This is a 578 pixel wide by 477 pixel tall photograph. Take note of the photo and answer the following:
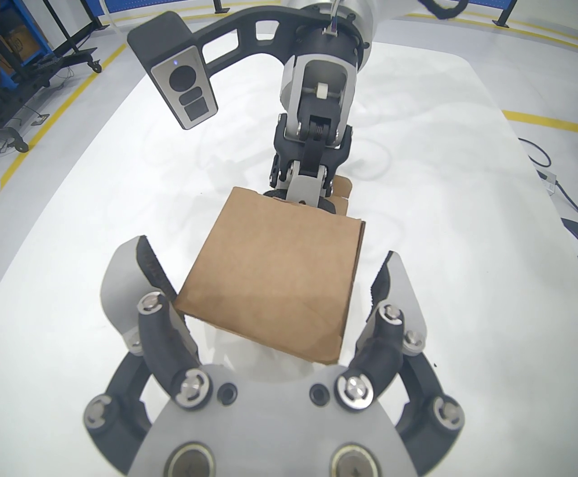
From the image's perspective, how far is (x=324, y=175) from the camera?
0.139 metres

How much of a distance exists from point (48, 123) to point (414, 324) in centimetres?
236.5

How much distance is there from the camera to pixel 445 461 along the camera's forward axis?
0.128 m

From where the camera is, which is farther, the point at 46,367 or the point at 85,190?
the point at 85,190

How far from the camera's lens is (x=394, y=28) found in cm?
181.7

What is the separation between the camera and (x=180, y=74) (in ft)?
0.416

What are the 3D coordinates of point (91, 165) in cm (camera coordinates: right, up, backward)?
(-23.4, 9.7, -26.1)

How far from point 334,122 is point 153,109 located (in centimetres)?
31.5

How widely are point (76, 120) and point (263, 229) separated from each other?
206.6 cm

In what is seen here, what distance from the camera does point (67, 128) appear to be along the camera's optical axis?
1364 millimetres

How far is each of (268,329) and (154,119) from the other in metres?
0.343

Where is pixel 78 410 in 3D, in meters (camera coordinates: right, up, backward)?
(-0.148, -0.126, -0.145)

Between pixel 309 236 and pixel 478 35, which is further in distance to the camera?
pixel 478 35

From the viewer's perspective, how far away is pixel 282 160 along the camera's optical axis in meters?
0.141

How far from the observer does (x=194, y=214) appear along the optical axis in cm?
22.6

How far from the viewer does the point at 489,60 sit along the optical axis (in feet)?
5.018

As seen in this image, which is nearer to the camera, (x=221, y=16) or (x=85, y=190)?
(x=85, y=190)

